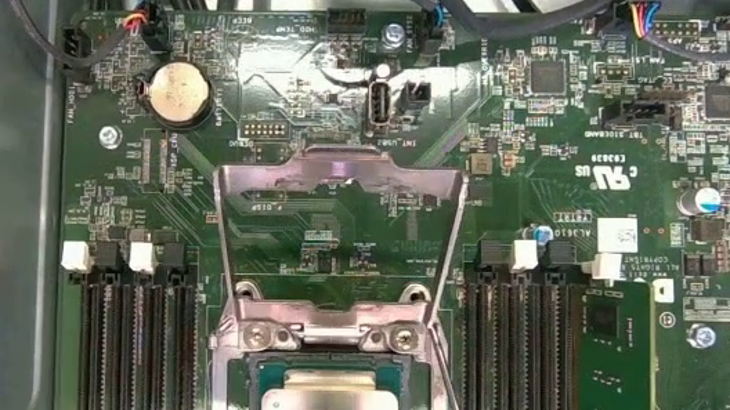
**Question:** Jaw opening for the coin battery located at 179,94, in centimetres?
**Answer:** Around 2.4 centimetres across.

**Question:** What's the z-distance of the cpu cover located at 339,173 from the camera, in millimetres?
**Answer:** It's 170 millimetres away.

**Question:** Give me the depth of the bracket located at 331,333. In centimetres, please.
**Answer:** The depth is 17.3 centimetres.

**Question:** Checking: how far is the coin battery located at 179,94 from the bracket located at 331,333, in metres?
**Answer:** Looks like 0.091 metres.

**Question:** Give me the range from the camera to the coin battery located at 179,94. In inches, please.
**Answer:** 7.0 inches or so.

